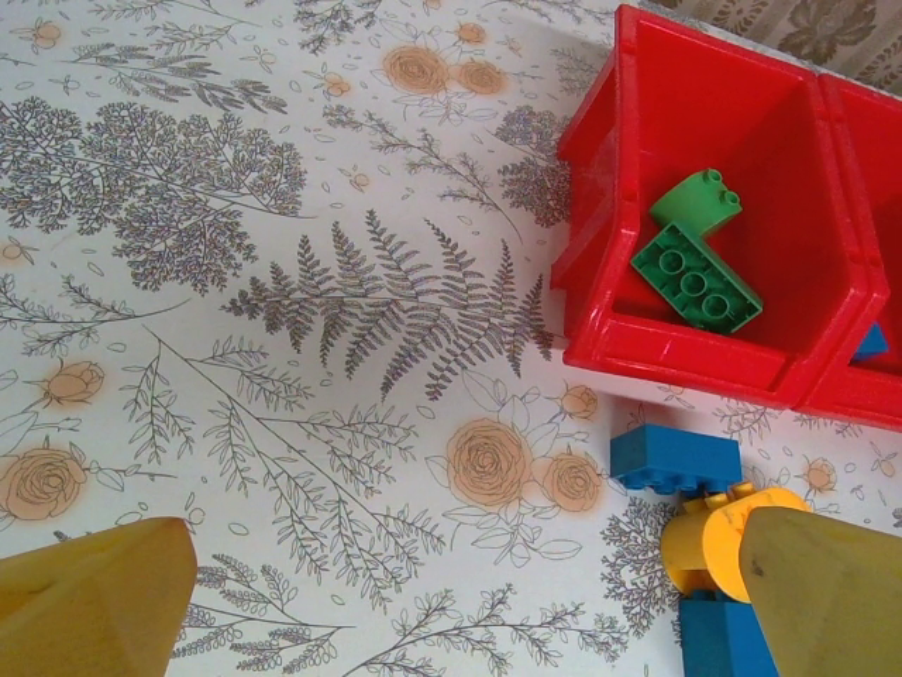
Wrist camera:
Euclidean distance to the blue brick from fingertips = 6.8in
